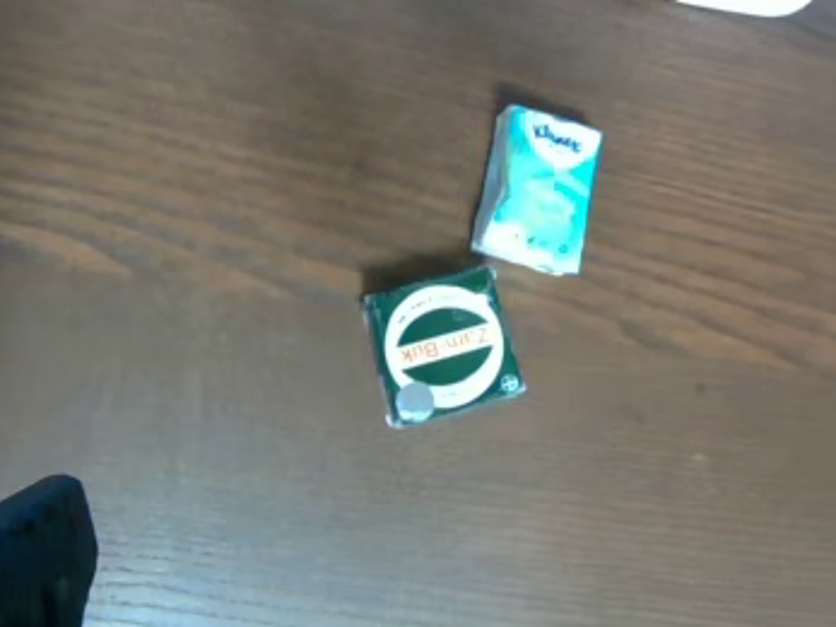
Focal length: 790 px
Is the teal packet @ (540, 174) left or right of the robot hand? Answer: right
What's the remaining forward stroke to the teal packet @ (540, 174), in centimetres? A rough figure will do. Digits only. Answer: 29
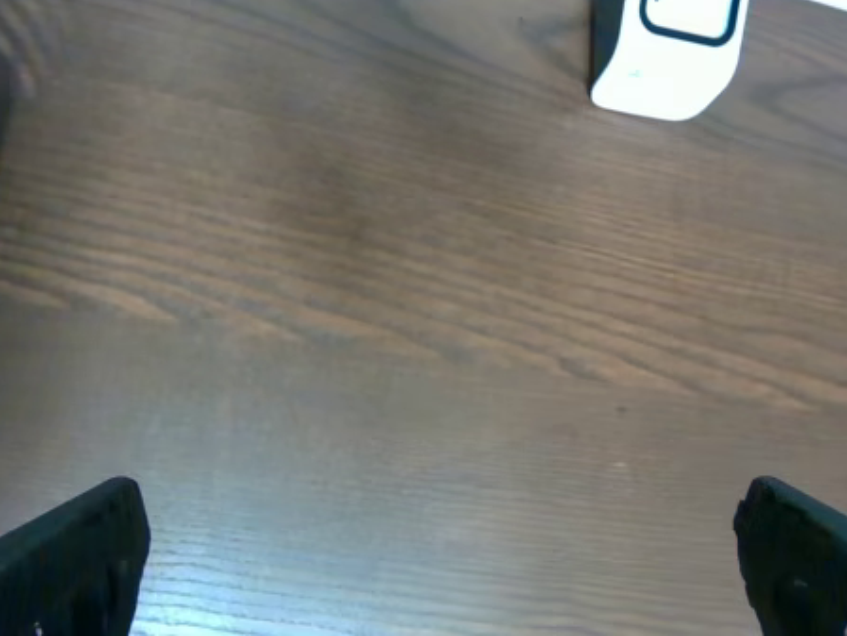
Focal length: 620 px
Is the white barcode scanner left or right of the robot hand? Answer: right
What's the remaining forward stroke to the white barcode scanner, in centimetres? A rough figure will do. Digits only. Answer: 37
